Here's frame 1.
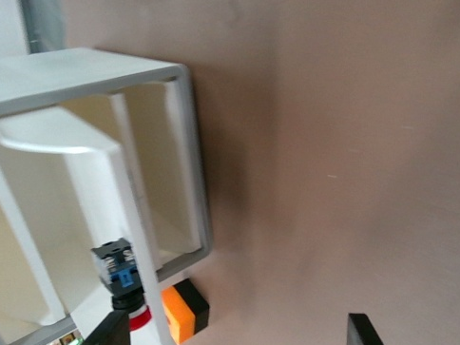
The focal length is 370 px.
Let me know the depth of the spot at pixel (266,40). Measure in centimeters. ~33.5 centimeters.
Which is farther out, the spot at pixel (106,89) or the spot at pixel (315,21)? The spot at pixel (106,89).
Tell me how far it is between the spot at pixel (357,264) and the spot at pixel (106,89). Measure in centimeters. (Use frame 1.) ~30.6 centimeters.
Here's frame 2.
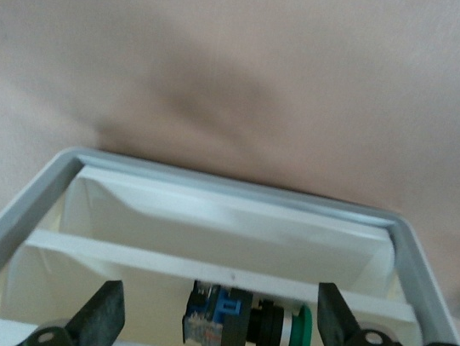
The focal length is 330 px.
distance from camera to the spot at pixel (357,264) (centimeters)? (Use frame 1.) ~32.1 centimeters.
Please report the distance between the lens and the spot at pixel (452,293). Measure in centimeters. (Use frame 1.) ~25.3 centimeters.
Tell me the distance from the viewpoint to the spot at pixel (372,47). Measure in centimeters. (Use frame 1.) ~25.2 centimeters.
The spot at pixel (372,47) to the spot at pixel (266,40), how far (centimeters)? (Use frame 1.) ~11.0 centimeters.
